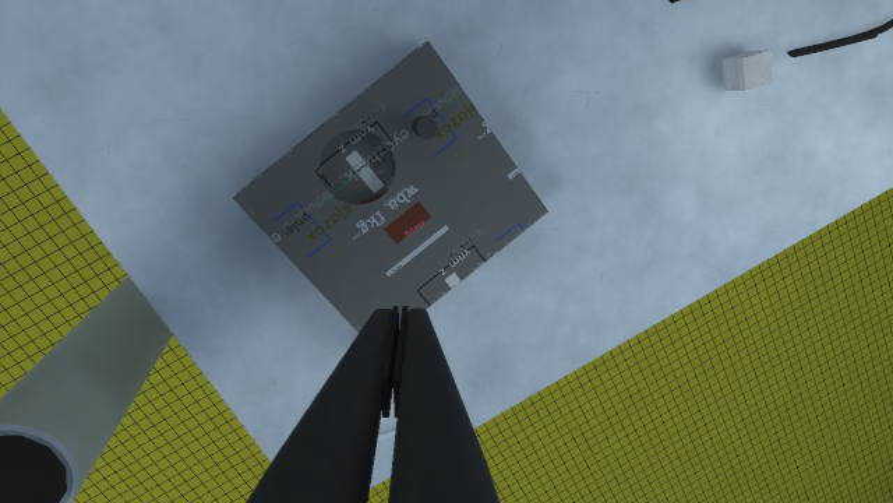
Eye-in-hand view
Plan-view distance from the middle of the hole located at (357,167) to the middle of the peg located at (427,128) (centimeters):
5.3 centimetres
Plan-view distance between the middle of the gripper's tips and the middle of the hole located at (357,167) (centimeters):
0.7 centimetres
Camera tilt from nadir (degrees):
20°
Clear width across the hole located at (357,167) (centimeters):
5.2 centimetres
